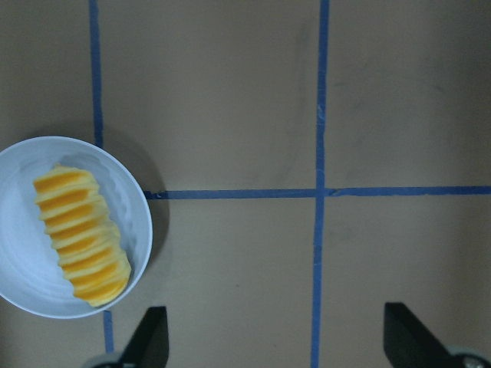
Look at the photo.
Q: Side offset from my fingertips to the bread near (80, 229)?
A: left: 18.2 cm
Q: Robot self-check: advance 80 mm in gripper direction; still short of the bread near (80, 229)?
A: yes
